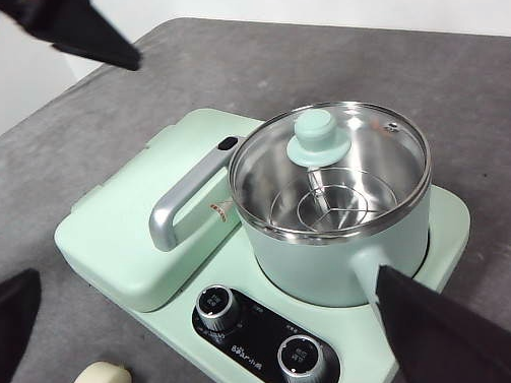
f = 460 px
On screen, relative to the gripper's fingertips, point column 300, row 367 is lower.
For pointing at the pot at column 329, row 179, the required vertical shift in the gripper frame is down.
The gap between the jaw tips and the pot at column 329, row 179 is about 29 cm.
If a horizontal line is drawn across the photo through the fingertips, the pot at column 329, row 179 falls above it.
